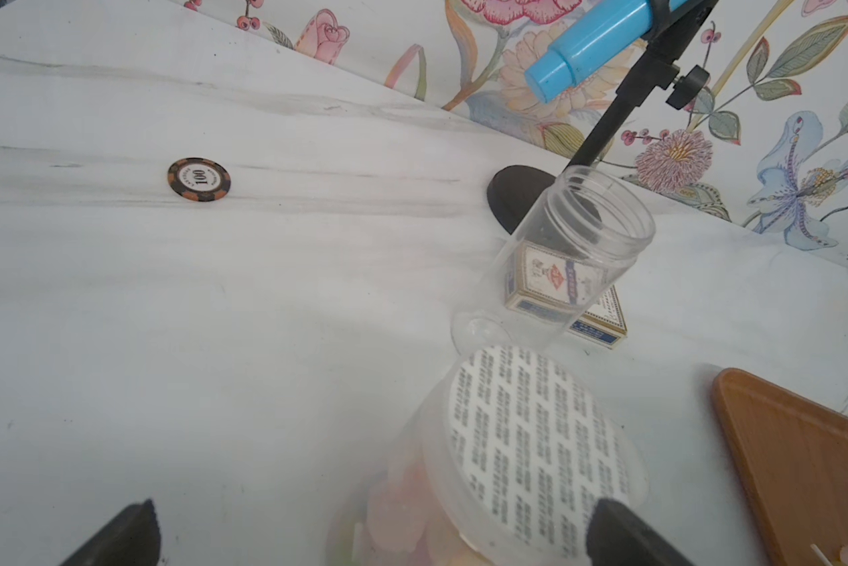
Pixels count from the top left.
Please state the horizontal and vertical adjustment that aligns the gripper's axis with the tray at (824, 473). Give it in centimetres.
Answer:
right by 32.1 cm and down by 17.6 cm
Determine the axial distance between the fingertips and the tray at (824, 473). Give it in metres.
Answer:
0.164 m
